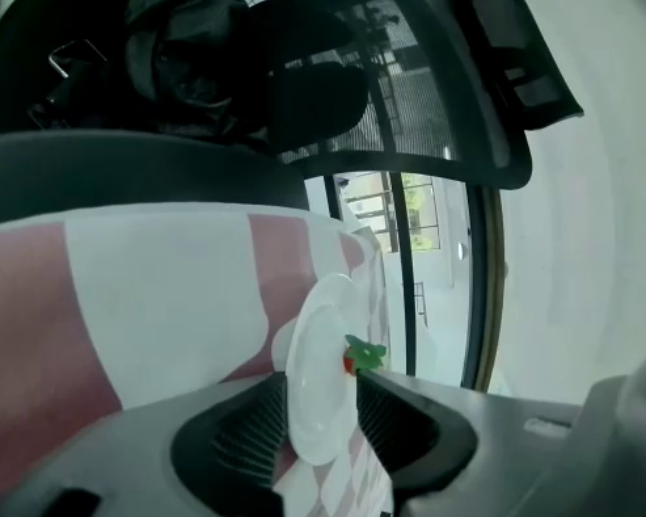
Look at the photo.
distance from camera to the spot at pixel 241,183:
10.6 cm
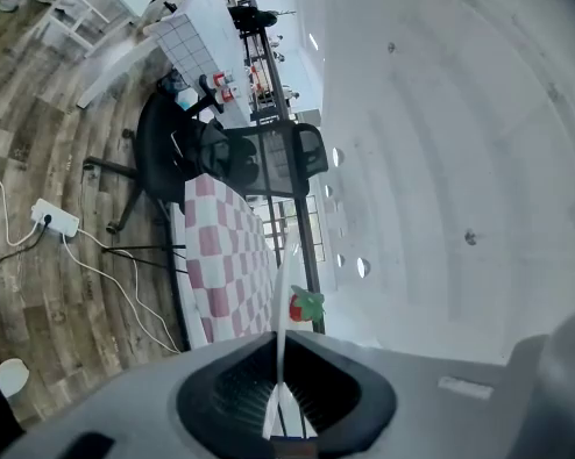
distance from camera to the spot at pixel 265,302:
89.3 cm
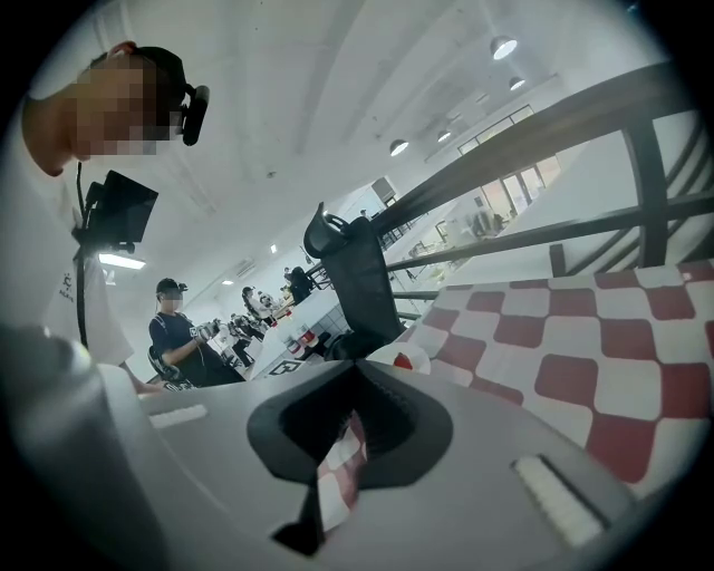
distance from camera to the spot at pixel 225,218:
342.9 cm
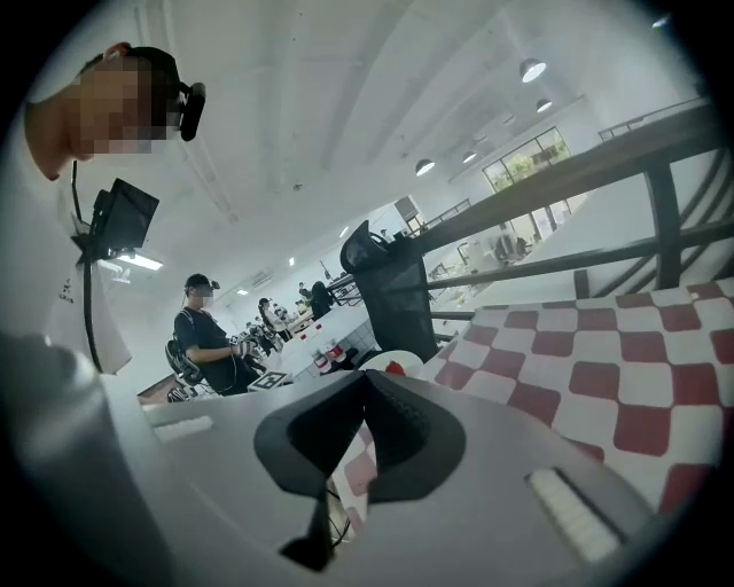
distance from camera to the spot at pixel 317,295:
260.7 cm
